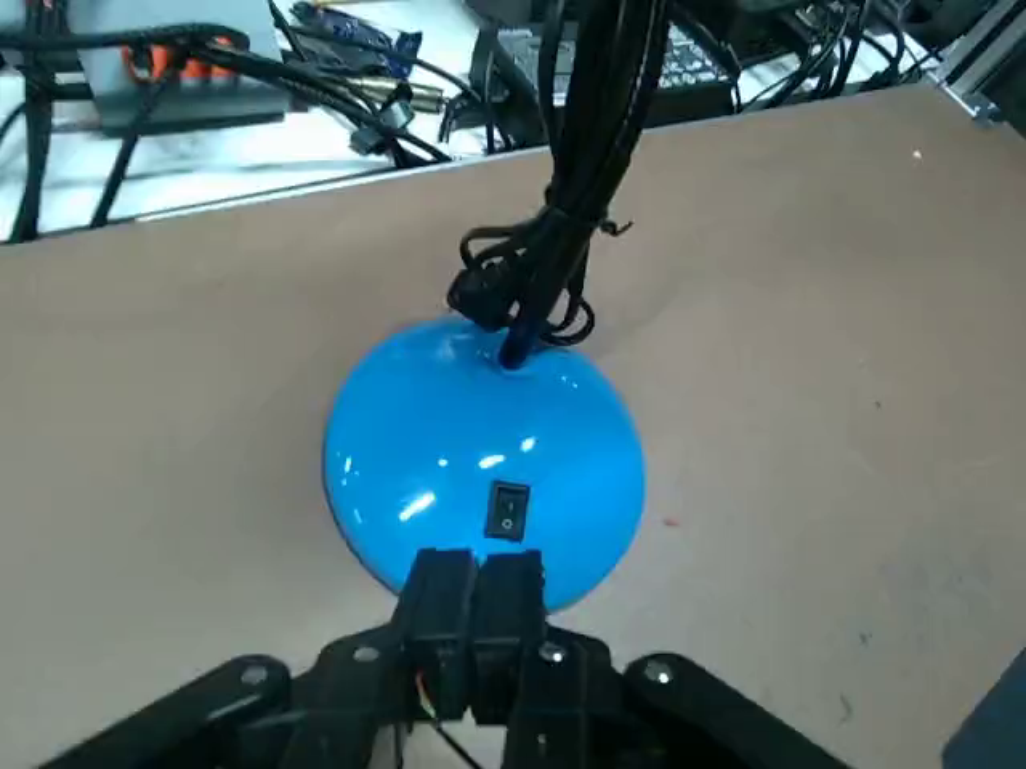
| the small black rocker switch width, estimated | 14 mm |
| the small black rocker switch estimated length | 21 mm |
